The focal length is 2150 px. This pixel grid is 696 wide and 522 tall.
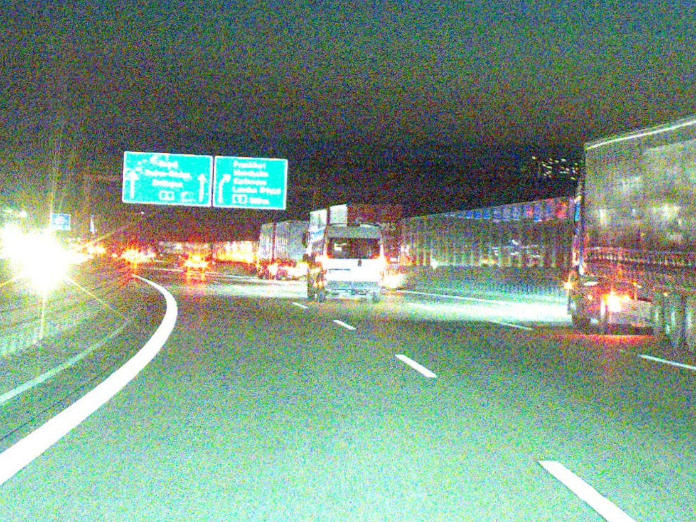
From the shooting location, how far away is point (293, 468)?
50.8 feet

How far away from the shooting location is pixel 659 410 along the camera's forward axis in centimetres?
2155

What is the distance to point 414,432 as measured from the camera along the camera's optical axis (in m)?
18.6

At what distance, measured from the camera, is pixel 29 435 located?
59.7 feet

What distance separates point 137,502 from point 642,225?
2783cm

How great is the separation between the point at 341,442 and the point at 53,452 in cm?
243

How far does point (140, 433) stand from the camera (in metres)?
18.3

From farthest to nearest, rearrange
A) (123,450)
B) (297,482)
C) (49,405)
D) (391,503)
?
(49,405) → (123,450) → (297,482) → (391,503)

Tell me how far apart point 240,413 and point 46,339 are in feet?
35.2

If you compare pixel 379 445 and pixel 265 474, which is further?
pixel 379 445

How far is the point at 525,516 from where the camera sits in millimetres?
12602

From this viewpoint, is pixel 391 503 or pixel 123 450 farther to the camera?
pixel 123 450

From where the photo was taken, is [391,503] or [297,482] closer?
[391,503]

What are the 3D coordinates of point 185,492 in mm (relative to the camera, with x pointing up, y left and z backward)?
(-1493, 1056, -13964)

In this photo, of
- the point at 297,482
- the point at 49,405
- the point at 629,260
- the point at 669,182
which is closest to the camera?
the point at 297,482

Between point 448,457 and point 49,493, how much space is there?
3667mm

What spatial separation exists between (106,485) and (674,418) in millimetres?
7666

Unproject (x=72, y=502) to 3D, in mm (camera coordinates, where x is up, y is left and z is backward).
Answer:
(-1487, 1706, -13322)

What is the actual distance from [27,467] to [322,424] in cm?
438

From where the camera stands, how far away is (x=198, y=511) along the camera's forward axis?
512 inches

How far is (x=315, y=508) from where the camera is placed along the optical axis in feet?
42.7

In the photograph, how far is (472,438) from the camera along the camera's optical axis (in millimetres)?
18133

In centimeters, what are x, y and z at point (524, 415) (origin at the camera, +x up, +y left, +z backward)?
(-148, -169, -2062)
